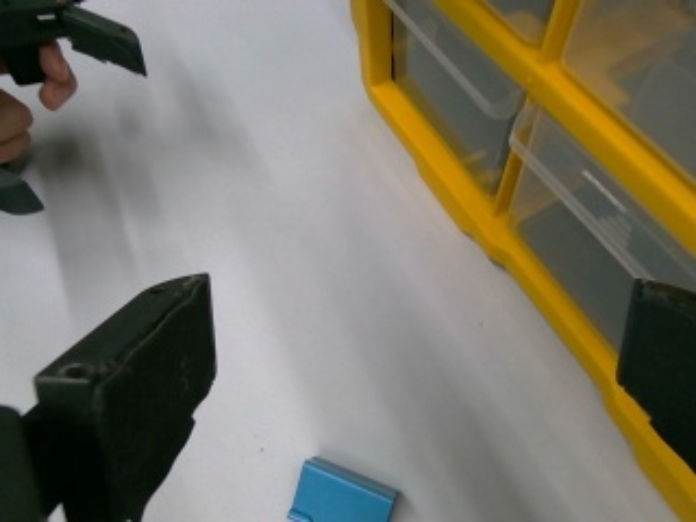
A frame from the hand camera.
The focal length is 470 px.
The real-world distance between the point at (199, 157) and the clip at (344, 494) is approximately 0.231 m.
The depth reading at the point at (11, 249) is 0.301 m.
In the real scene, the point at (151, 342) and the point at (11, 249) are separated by 0.293 m, point to point.
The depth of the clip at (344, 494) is 0.198 m.
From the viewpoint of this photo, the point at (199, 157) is 0.323 m away.
